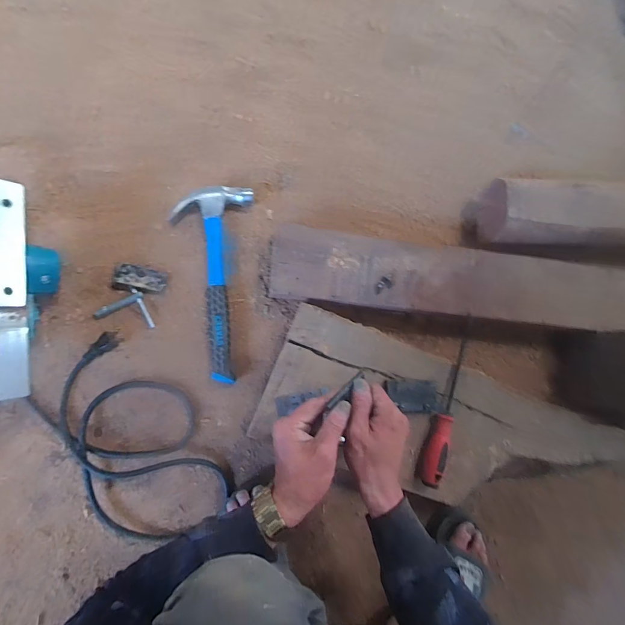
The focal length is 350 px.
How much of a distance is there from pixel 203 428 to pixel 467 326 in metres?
0.487

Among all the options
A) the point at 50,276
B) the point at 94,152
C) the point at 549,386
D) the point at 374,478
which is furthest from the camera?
the point at 549,386

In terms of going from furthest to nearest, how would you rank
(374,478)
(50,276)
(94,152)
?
(94,152), (50,276), (374,478)

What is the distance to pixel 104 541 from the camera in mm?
538

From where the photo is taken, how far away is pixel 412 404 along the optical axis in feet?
1.766

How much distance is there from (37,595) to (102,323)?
16.13 inches

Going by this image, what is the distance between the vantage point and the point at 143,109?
1.977 feet

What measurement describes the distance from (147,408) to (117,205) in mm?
333

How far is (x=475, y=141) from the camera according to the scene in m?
0.673

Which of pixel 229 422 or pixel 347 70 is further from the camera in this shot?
pixel 347 70

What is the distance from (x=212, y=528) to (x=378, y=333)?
340mm

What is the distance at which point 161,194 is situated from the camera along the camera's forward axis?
0.589 meters

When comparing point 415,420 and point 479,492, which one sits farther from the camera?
point 479,492

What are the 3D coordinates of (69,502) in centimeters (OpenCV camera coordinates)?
(-36.9, 28.9, 53.4)

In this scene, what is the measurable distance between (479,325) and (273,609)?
54.3 centimetres

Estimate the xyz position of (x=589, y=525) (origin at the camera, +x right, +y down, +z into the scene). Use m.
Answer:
(0.495, 0.380, 0.628)

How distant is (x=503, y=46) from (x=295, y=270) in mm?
616

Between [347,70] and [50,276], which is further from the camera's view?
[347,70]

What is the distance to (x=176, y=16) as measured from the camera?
633 millimetres

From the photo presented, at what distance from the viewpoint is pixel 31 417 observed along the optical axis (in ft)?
1.741

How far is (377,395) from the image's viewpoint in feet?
1.355

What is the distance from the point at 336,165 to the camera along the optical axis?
2.098ft

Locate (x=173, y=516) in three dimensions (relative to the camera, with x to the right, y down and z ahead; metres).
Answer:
(-0.221, 0.323, 0.556)
